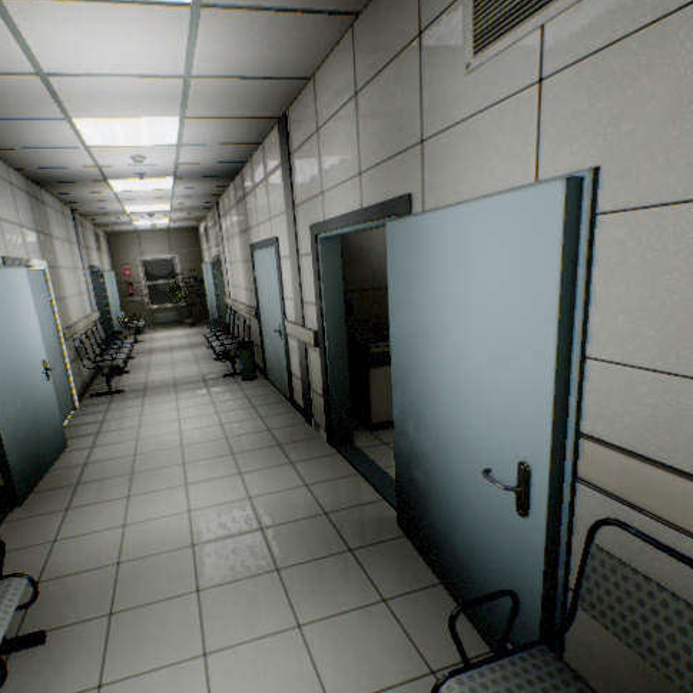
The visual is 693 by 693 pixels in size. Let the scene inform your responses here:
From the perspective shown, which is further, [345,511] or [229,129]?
[229,129]

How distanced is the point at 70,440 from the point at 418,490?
4.56 metres

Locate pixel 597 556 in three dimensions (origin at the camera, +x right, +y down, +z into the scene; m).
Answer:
(0.86, 0.74, 1.63)

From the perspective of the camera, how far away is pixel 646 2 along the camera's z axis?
145 centimetres

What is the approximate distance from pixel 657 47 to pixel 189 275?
15.9 metres

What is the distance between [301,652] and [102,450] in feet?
12.3

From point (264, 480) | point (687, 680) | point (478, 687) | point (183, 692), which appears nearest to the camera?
point (687, 680)

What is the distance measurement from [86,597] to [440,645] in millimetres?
2088

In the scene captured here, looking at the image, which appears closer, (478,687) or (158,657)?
(478,687)

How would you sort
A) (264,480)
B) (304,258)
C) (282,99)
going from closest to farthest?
(264,480) → (282,99) → (304,258)

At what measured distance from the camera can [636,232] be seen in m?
1.53

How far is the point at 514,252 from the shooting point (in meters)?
1.72

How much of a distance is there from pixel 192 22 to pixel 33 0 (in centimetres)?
84

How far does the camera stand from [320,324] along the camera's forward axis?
4.48m

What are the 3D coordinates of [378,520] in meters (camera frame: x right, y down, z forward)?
(0.23, 1.29, 3.30)

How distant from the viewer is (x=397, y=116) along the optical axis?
276 centimetres

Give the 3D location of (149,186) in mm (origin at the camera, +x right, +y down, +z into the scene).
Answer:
(-3347, -2661, 7682)

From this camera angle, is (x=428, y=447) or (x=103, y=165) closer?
(x=428, y=447)

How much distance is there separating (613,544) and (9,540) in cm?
393

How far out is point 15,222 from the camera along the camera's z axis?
5258 millimetres

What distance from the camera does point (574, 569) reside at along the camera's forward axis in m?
1.88

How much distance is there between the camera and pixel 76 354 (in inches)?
287

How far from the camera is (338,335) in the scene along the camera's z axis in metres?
4.45
